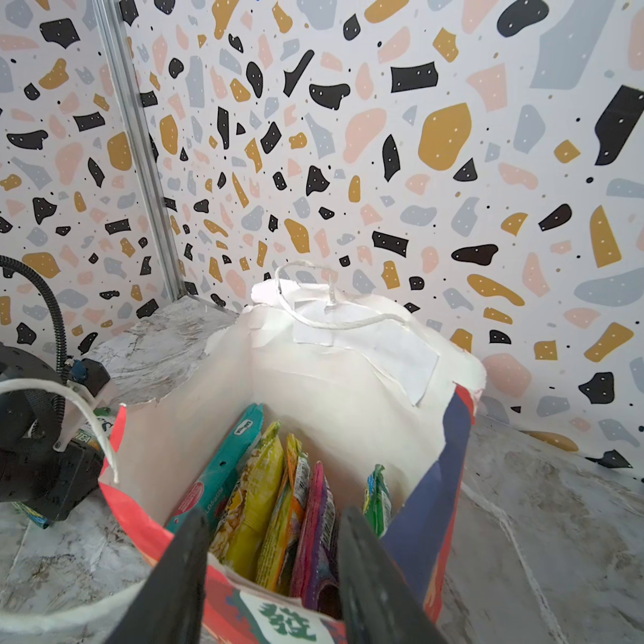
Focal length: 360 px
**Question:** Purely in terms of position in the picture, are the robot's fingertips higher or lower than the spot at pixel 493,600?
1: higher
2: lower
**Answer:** 1

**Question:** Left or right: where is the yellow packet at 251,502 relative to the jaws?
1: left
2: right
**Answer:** 1

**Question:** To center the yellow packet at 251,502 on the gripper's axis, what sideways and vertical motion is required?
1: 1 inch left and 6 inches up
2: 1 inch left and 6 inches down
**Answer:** 2

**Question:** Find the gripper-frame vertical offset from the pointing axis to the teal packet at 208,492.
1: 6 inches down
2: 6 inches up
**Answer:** 1

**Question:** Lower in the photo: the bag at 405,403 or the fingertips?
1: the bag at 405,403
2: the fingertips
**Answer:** 2

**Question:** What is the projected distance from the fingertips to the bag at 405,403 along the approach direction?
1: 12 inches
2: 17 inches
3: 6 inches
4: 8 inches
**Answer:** 3

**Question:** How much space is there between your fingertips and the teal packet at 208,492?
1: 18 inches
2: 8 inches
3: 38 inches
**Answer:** 2

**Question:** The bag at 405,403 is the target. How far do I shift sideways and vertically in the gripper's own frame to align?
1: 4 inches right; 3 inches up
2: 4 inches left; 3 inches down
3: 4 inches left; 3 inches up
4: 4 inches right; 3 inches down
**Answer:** 4

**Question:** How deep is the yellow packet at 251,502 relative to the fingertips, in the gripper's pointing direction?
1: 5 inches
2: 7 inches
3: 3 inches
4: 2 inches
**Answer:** 1

